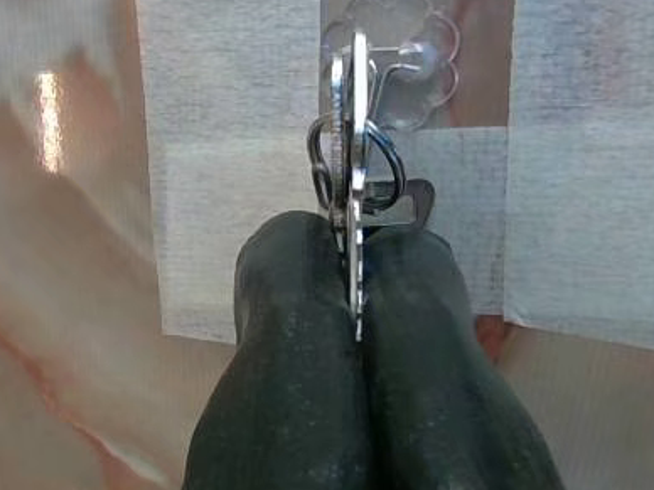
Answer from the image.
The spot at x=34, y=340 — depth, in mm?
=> 153 millimeters.
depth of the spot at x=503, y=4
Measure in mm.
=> It's roughly 107 millimeters from the lens.
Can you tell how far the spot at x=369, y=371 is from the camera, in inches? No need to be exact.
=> About 3 inches from the camera.
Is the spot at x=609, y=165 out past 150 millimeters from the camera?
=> no
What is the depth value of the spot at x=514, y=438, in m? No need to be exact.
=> I'd estimate 0.06 meters.
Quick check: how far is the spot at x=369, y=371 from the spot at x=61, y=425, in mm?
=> About 117 millimeters, straight-line.
